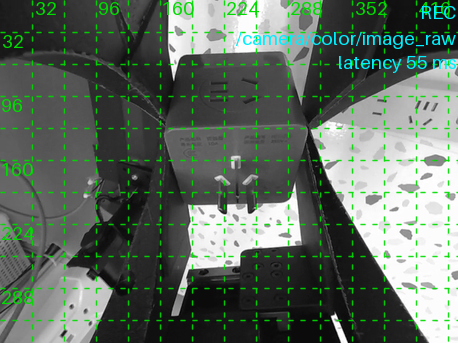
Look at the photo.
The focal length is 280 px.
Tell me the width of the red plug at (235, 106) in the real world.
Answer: 5.9 centimetres
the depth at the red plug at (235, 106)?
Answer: 12.0 centimetres
